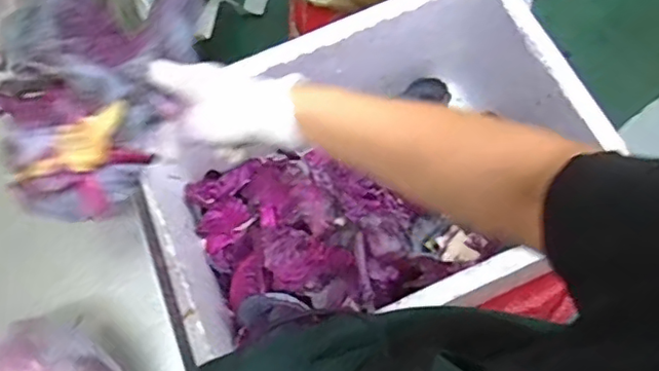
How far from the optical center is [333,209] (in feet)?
3.13

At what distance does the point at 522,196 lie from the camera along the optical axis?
40.1cm

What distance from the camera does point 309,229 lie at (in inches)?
37.38

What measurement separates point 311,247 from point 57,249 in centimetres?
40.1

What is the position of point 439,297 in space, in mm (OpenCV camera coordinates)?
(126, 128, 712)

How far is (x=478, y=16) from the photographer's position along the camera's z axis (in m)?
0.88

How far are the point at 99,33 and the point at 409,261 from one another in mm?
559

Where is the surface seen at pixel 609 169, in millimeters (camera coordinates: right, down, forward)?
(168, -10, 372)

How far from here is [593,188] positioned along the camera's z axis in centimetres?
37.5

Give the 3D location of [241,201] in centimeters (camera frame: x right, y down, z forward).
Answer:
(-14.2, 2.6, 99.6)

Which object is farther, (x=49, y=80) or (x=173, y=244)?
(x=173, y=244)

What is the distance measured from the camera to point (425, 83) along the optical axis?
1.09m

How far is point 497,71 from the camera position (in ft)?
3.08

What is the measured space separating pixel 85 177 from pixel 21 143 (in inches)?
2.10

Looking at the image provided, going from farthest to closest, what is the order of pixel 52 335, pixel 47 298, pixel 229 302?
1. pixel 229 302
2. pixel 47 298
3. pixel 52 335

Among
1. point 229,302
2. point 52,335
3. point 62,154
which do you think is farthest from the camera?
point 229,302

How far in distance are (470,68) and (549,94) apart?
15.5 centimetres

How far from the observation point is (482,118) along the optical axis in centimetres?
43.3

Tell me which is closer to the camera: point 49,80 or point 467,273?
point 49,80

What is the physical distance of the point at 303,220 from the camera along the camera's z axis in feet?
3.10

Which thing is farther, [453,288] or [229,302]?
[229,302]

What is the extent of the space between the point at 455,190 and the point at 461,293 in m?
0.31

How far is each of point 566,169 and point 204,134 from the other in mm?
268
